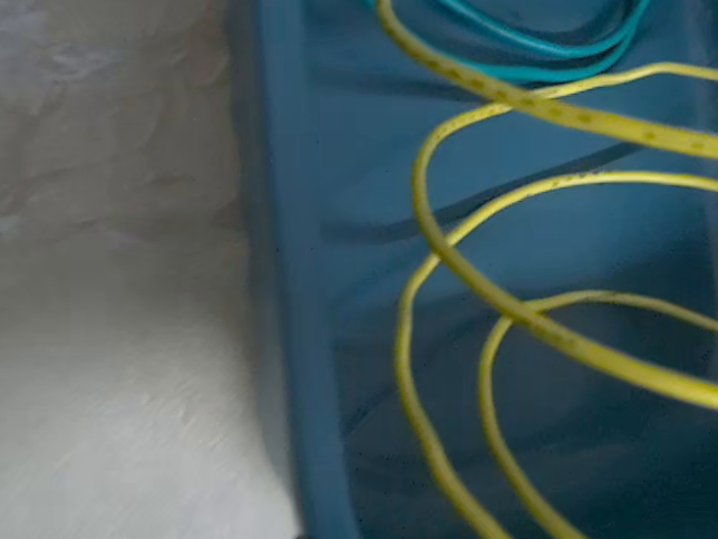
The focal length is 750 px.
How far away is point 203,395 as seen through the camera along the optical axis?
0.520 feet

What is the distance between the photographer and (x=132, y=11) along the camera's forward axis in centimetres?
15.5

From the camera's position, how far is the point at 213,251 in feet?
0.523

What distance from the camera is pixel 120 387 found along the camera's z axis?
0.153 meters

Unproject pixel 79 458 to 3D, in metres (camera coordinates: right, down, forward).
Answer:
(-0.046, 0.030, 0.151)

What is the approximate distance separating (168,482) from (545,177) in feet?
0.337

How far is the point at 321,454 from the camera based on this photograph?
100 millimetres

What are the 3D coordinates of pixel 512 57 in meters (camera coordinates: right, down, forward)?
(0.039, -0.050, 0.182)

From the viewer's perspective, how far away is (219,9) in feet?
0.527

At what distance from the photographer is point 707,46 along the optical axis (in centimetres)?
20.2

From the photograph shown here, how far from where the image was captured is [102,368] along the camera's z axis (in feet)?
0.501

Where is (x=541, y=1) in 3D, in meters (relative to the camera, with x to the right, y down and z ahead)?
(0.048, -0.066, 0.186)

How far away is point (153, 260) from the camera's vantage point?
6.13 inches

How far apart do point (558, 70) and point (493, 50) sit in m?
0.019
